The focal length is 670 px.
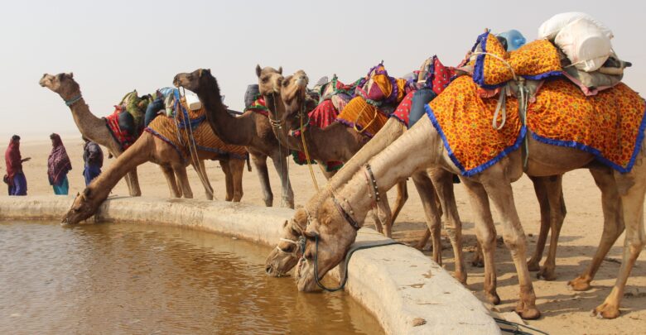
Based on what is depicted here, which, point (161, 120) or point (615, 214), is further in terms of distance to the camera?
point (161, 120)

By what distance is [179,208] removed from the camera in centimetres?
895

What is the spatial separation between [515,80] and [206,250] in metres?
3.92

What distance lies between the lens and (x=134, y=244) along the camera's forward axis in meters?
7.94

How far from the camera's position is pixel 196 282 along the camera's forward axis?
6.08 meters

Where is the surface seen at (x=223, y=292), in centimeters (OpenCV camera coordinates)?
(-86, 108, 574)

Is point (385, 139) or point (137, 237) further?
point (137, 237)

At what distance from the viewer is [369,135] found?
8.45 meters

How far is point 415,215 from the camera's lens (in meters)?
11.1

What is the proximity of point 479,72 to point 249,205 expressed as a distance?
3.87m

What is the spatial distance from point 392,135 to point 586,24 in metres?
1.98

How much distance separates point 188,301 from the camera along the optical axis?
18.0ft

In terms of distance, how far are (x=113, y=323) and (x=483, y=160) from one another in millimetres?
3049

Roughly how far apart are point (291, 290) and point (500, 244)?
357 centimetres

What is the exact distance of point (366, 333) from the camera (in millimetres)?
4656

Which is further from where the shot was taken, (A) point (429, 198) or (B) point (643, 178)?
(A) point (429, 198)

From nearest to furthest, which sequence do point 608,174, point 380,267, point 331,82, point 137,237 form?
point 380,267
point 608,174
point 137,237
point 331,82

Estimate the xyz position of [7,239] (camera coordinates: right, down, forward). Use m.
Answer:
(-4.03, 0.92, 8.51)

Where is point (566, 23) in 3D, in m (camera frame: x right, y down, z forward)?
(2.03, -1.20, 5.52)

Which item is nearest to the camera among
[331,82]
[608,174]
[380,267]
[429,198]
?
[380,267]

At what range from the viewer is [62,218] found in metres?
9.79

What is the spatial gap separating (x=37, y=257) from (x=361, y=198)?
4221 millimetres

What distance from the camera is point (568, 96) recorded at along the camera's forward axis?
5.24 meters
